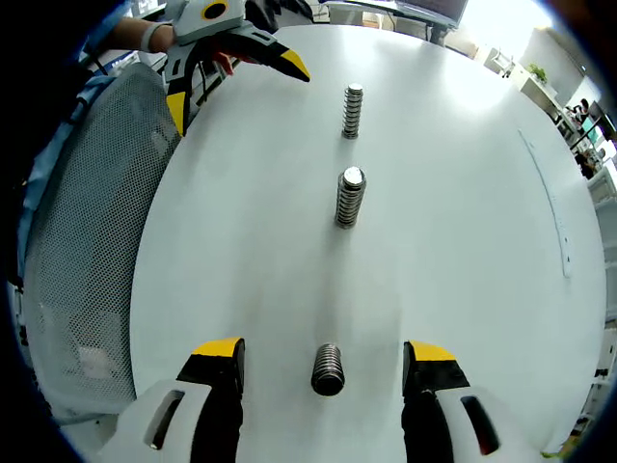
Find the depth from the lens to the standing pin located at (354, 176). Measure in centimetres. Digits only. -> 10.7
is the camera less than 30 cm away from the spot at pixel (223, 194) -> yep
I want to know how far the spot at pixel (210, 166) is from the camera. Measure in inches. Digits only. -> 7.3
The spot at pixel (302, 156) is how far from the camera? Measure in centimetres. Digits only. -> 18.2
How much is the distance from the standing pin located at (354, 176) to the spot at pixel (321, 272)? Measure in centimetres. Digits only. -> 7.5
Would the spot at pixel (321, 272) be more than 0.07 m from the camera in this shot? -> yep
